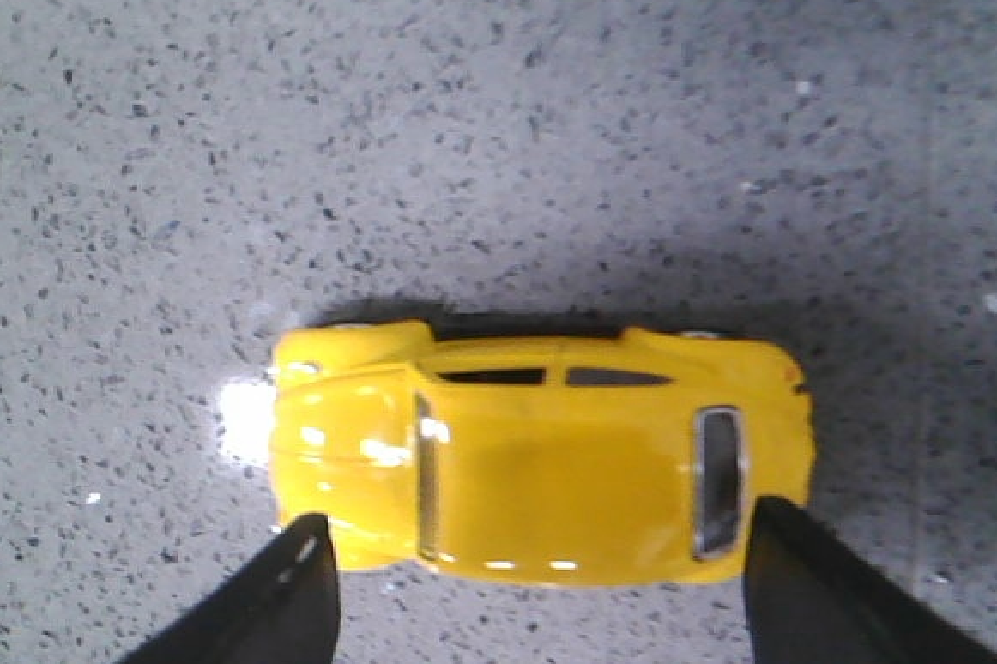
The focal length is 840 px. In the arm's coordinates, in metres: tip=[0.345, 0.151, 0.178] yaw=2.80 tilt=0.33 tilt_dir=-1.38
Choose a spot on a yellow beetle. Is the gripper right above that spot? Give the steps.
Yellow beetle: pixel (525, 460)
Going straight down, the gripper lands at: (583, 516)
Error right in the picture ≈ -0.009 m
Error up in the picture ≈ 0.010 m
Picture right, in the arm's axes = (cos(yaw), sin(yaw)) = (cos(2.80), sin(2.80)) = (-0.942, 0.335)
Picture up, in the arm's axes = (-sin(yaw), cos(yaw)) = (-0.335, -0.942)
Move = error right × picture right + error up × picture up = -0.009 × (-0.942, 0.335) + 0.010 × (-0.335, -0.942) = (0.005, -0.012) m
Goal = tip + move = (0.345, 0.151) + (0.005, -0.012) = (0.350, 0.139) m
Distance to move = √(0.005² + (-0.012)²) = 0.013 m
Lined up (within 0.02 m)? 0.013 < 0.02, so yes
